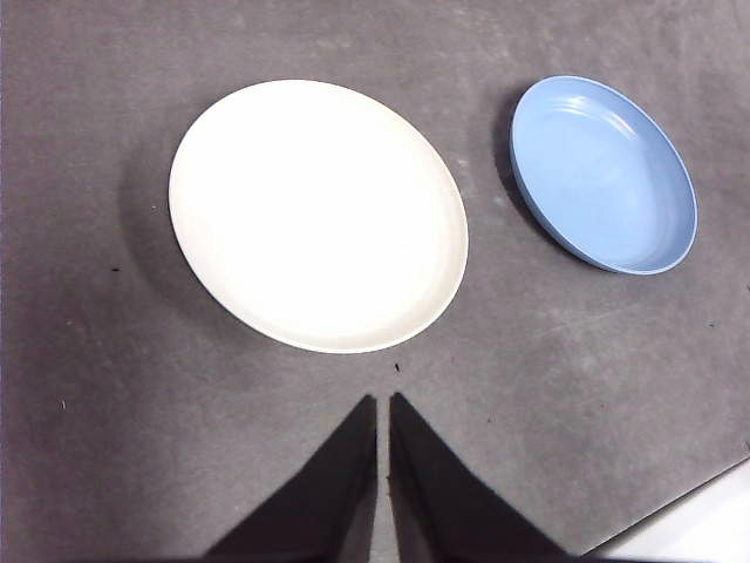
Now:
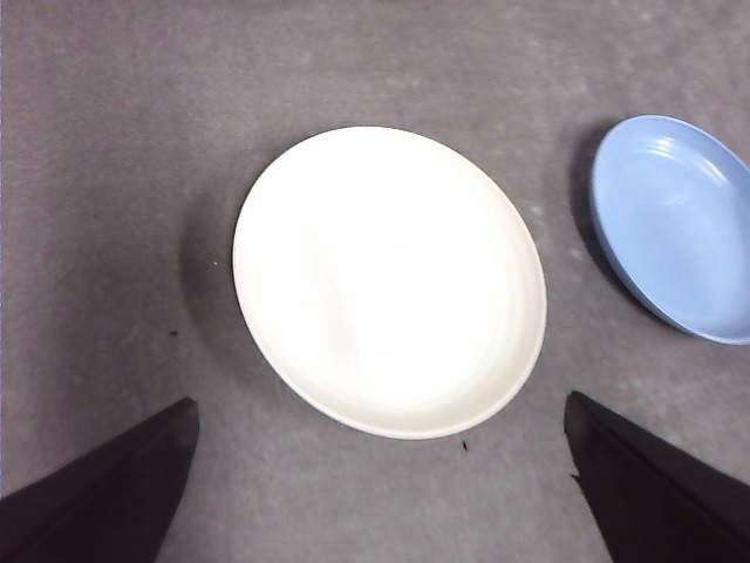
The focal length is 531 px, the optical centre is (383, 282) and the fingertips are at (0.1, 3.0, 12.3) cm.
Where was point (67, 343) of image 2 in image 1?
[11, 277]
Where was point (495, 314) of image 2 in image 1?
[423, 252]
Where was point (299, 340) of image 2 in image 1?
[237, 274]
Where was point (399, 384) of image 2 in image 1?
[334, 312]
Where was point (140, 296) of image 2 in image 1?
[81, 235]
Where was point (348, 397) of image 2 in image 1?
[287, 325]
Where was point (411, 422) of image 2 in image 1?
[344, 343]
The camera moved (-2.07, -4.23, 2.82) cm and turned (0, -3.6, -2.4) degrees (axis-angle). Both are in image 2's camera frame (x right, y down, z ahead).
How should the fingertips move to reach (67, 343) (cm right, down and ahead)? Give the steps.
In image 1: (11, 277)
Lens distortion: small
Corrected for the turn = (11, 277) rotated by (0, 3.6, 2.4) degrees = (59, 263)
Disparity in y = 263 - 343 = -80 px
Pixels from centre = 263 - 282 = -19 px
Depth = (focal length · move down - pixels from centre · move ahead) / disparity = (531 · (-4.23) - (-19) · 2.82) / (-80) = (-2246.13 - (-53.58)) / (-80) = -2192.55 / (-80) = 27.4 cm
Right of the camera = (x - centre x) · depth / focal length = (67 - 383) · 27.4 / 531 = -16.3 cm
Down from the camera = (y - centre y) · depth / focal length = (343 - 282) · 27.4 / 531 = 3.1 cm
From the fingertips = (right, down, depth) - fingertips = (-16.3, 3.1, 27.4) - (0.1, 3.0, 12.3) = (-16.4, 0.1, 15.1) cm
Between the fingers? no
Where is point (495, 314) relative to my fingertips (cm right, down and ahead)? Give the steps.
In image 1: (423, 252)
Lens distortion: small
Corrected for the turn = (423, 252) rotated by (0, 3.6, 2.4) degrees = (458, 254)
Disparity in y = 254 - 314 = -60 px
Pixels from centre = 254 - 282 = -28 px
Depth = (focal length · move down - pixels from centre · move ahead) / disparity = (531 · (-4.23) - (-28) · 2.82) / (-60) = (-2246.13 - (-78.96)) / (-60) = -2167.17 / (-60) = 36.1 cm
Right of the camera = (x - centre x) · depth / focal length = (495 - 383) · 36.1 / 531 = 7.6 cm
Down from the camera = (y - centre y) · depth / focal length = (314 - 282) · 36.1 / 531 = 2.2 cm
From the fingertips = (right, down, depth) - fingertips = (7.6, 2.2, 36.1) - (0.1, 3.0, 12.3) = (7.5, -0.8, 23.8) cm
Between the fingers? no
